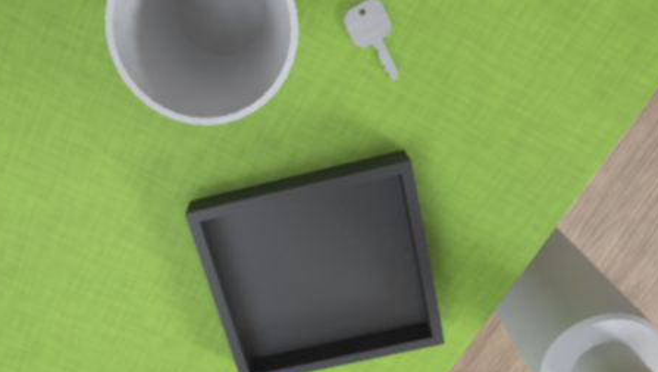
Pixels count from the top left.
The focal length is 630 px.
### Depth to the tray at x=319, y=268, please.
43.3 centimetres

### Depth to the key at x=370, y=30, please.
37.9 centimetres

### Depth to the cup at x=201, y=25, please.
36.9 centimetres

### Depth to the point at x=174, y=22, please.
36.0 centimetres

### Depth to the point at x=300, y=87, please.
39.1 centimetres

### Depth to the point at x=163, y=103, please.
28.7 centimetres

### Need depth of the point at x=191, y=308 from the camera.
44.0 centimetres

